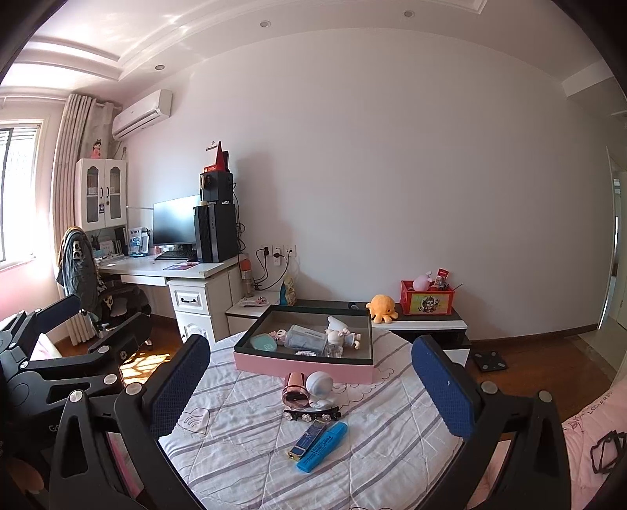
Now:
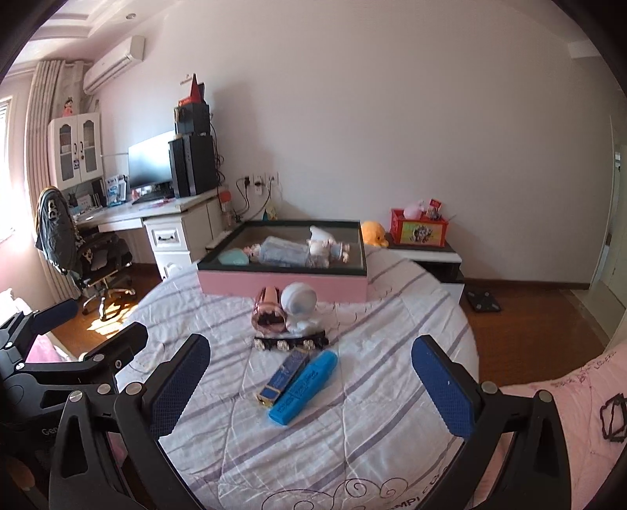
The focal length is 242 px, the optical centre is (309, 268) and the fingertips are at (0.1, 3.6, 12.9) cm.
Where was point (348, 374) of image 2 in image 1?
[354, 439]
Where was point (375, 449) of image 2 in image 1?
[371, 489]
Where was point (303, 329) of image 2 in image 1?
[322, 406]
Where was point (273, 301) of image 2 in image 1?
[299, 384]
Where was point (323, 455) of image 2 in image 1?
[334, 492]
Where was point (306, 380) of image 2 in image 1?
[324, 443]
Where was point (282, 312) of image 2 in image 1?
[306, 392]
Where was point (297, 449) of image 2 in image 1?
[316, 488]
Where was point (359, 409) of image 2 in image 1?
[362, 462]
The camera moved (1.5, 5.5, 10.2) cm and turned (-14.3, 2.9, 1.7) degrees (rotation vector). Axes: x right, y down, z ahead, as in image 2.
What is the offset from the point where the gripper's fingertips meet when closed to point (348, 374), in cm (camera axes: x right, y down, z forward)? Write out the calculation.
In image 1: (354, 439)
Lens distortion: too large to triangulate
Estimated depth ≈ 24.8 cm
Right of the camera ≈ 4.3 cm
Down from the camera ≈ 11.7 cm
From the fingertips = (right, down, depth) - fingertips = (4.3, 11.7, 24.8) - (0.1, 3.6, 12.9) = (4.2, 8.1, 11.9) cm
Between the fingers? no
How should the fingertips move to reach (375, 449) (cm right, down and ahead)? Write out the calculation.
In image 1: (371, 489)
Lens distortion: too large to triangulate
Estimated depth ≈ 16.4 cm
Right of the camera ≈ 5.9 cm
Down from the camera ≈ 16.0 cm
From the fingertips = (right, down, depth) - fingertips = (5.9, 16.0, 16.4) - (0.1, 3.6, 12.9) = (5.8, 12.4, 3.5) cm
Between the fingers? no
